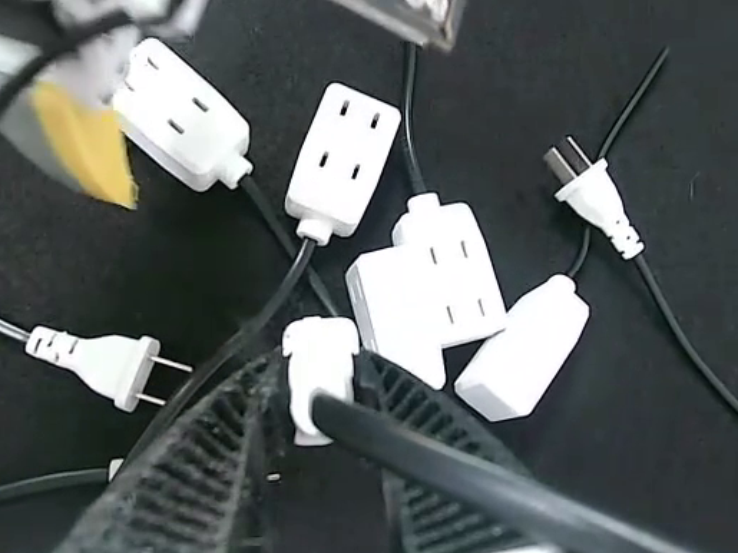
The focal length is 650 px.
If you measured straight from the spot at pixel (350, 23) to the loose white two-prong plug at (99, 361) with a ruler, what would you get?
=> Approximately 6.5 inches.
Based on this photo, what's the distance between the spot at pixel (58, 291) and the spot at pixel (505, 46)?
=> Approximately 7.9 inches.
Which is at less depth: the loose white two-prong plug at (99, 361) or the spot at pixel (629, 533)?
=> The spot at pixel (629, 533).
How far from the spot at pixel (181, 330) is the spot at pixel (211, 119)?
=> Approximately 2.9 inches.
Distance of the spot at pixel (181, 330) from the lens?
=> Approximately 8.8 inches.
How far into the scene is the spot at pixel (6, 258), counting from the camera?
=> Approximately 8.6 inches.
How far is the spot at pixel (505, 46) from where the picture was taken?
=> Approximately 11.0 inches.
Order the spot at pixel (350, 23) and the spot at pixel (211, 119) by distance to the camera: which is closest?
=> The spot at pixel (211, 119).
